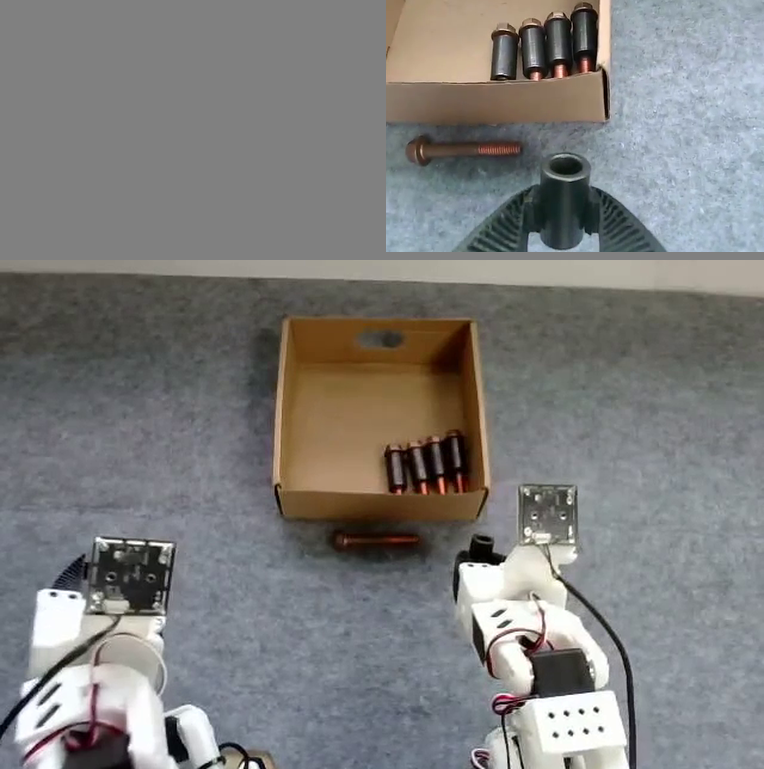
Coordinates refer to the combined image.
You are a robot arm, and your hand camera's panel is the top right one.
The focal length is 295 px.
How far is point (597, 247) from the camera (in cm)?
18.5
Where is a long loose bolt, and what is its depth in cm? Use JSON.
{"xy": [462, 149], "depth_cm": 20.3}
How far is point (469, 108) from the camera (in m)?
0.18
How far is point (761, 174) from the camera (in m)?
0.20
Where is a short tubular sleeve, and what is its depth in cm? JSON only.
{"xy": [563, 200], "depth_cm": 10.8}
